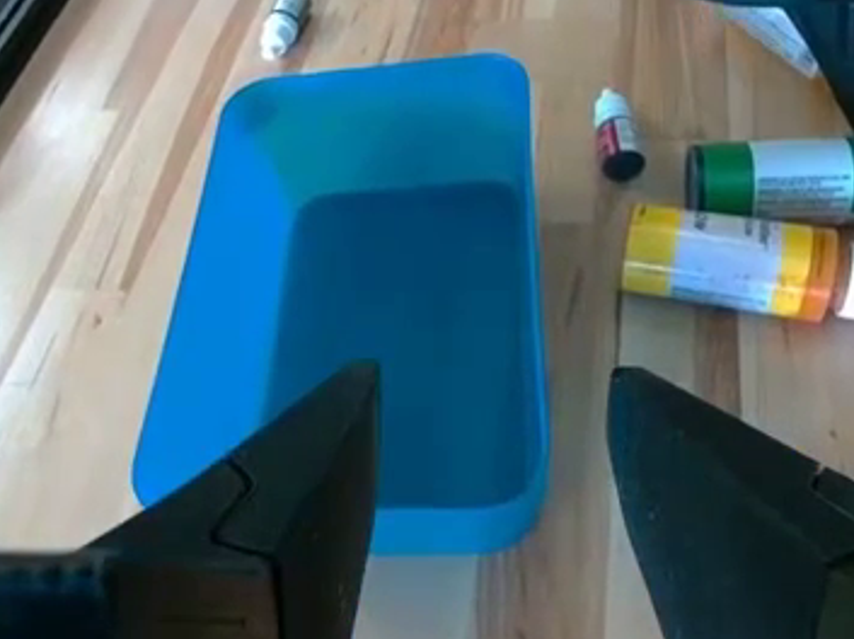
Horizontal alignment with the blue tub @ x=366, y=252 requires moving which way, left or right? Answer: left
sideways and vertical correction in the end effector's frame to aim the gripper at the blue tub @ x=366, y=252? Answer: 0.043 m left and 0.057 m down
